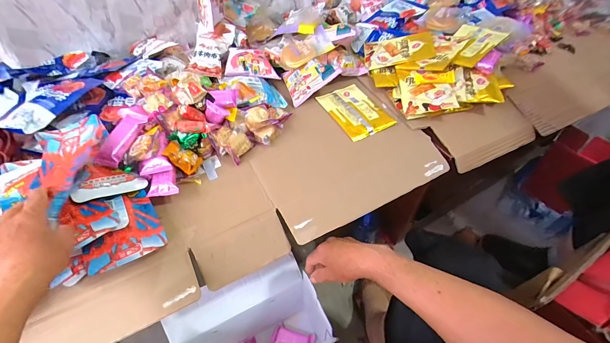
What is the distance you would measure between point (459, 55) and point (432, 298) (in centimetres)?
52.2

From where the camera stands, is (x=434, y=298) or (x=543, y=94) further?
(x=543, y=94)

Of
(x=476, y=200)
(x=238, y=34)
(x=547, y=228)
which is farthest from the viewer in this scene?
(x=476, y=200)

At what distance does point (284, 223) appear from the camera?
1.557 feet

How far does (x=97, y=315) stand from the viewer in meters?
0.387

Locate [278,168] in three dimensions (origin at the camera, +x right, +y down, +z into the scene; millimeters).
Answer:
(-48, -6, 536)

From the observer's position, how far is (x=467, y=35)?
0.682 metres

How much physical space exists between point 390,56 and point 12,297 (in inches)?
28.76

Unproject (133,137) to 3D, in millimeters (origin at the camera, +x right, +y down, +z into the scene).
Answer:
(-272, -55, 474)

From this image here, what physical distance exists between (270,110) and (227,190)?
0.188m

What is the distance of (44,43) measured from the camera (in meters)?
0.633

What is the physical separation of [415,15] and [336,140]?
476 millimetres

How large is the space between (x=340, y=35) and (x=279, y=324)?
0.670m

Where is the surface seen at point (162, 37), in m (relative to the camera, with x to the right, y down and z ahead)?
(-0.353, -0.333, 0.740)

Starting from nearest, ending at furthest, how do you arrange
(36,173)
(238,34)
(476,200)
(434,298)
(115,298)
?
(434,298) → (115,298) → (36,173) → (238,34) → (476,200)

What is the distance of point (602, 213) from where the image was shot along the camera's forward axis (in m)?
0.810

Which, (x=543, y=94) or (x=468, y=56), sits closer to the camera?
(x=468, y=56)

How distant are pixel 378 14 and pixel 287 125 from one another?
0.498m

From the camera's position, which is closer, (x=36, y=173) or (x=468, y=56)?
(x=36, y=173)

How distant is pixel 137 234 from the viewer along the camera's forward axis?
42.8 cm

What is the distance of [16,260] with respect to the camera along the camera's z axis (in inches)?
11.14

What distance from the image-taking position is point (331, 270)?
0.441 meters

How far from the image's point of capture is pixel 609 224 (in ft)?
2.721
